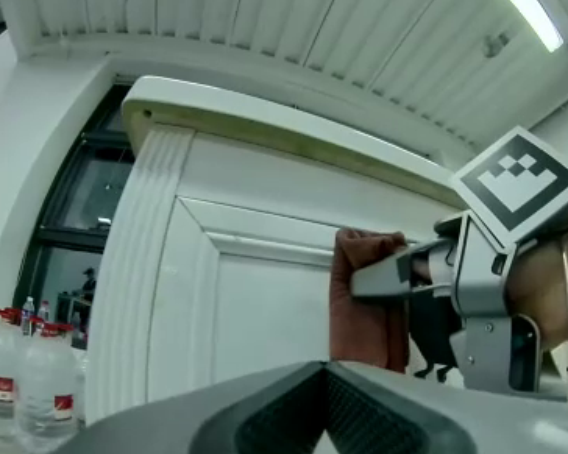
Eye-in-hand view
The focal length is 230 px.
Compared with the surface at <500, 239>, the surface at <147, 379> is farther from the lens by 6.2 cm.
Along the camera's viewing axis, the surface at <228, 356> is 18.3 cm out.
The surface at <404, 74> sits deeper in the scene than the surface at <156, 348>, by 178.9 cm.
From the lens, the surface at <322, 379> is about 9.5 cm away.
